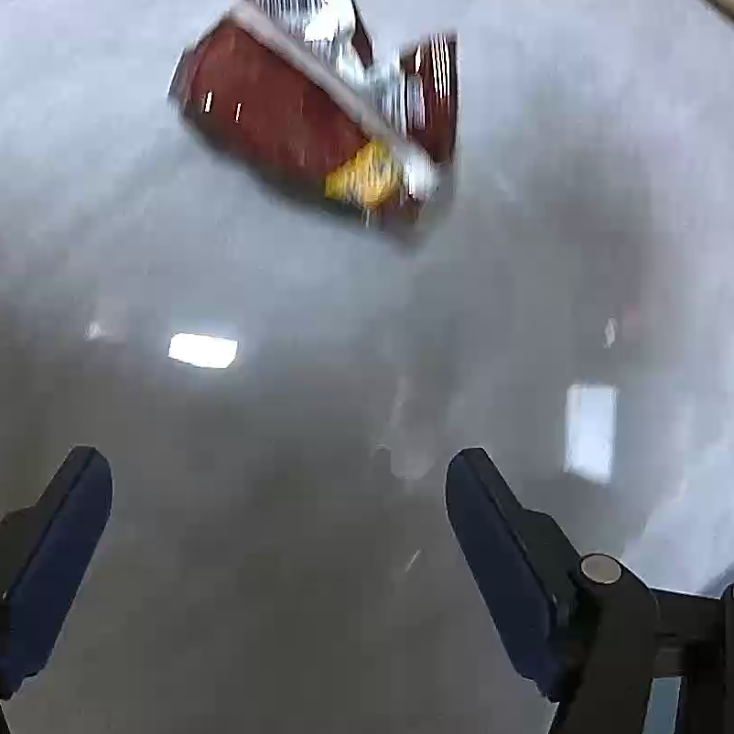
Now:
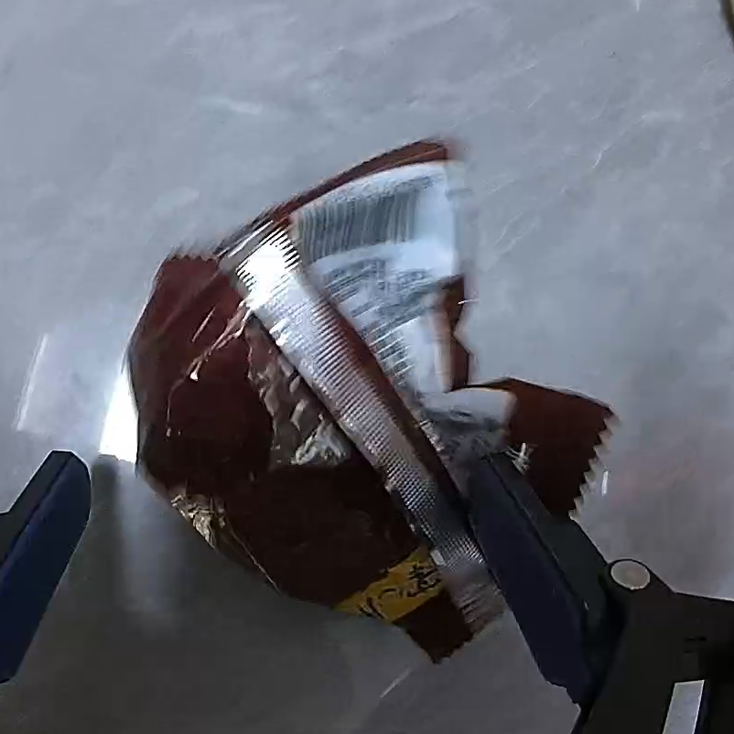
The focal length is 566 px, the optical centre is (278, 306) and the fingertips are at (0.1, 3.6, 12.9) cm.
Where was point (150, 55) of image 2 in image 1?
out of view
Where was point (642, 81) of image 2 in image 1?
out of view
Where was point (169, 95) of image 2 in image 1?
out of view
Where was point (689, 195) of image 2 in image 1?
out of view
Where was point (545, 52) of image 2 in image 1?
out of view
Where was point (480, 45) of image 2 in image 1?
out of view
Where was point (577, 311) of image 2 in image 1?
[471, 58]
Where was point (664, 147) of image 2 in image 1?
out of view
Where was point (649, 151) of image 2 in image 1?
out of view
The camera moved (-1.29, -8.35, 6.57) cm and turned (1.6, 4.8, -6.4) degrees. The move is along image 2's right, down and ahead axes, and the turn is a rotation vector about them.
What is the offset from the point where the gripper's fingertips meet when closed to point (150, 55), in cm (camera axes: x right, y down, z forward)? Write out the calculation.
In image 1: out of view, so can't triangulate
Estimated depth ≈ 14.5 cm
Right of the camera ≈ -3.6 cm
Down from the camera ≈ -7.1 cm
Offset = (right, down, depth) − fingertips = (-3.6, -7.1, 14.5) − (0.1, 3.6, 12.9) = (-3.7, -10.7, 1.6) cm
Between the fingers? no
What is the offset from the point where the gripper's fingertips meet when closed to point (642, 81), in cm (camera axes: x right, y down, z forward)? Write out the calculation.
In image 1: out of view, so can't triangulate
Estimated depth ≈ 16.7 cm
Right of the camera ≈ 13.6 cm
Down from the camera ≈ -8.4 cm
Offset = (right, down, depth) − fingertips = (13.6, -8.4, 16.7) − (0.1, 3.6, 12.9) = (13.5, -12.0, 3.8) cm
Between the fingers? no
